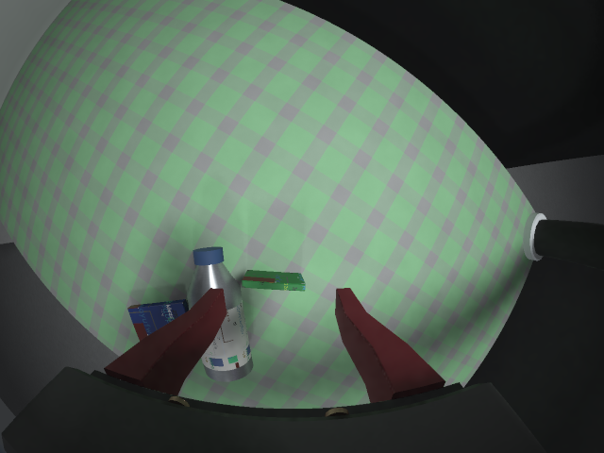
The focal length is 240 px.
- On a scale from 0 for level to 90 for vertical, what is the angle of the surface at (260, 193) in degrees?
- Approx. 0 deg
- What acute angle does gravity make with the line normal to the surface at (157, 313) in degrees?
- Approx. 0 deg
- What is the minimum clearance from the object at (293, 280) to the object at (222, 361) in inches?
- Approx. 0.2in
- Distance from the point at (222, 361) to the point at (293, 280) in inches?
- Approx. 4.3in
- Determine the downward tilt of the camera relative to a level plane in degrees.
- Approx. 83 deg
